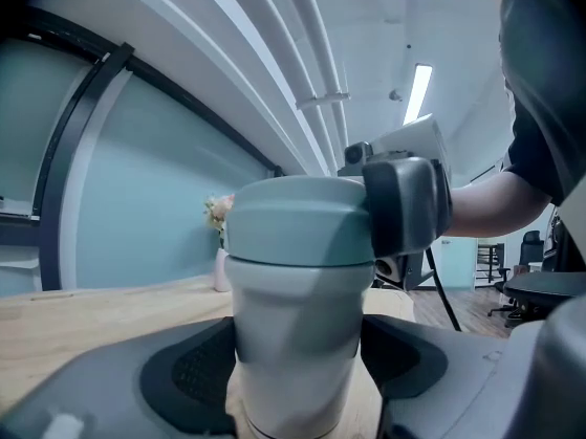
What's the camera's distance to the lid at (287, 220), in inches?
Roughly 1.7 in.

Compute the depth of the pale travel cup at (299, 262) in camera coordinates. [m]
Roughly 0.045 m from the viewpoint.

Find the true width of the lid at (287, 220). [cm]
2.7 cm

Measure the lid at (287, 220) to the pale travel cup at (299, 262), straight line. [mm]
~13 mm

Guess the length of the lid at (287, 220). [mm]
I'd put the lid at (287, 220) at 49 mm.

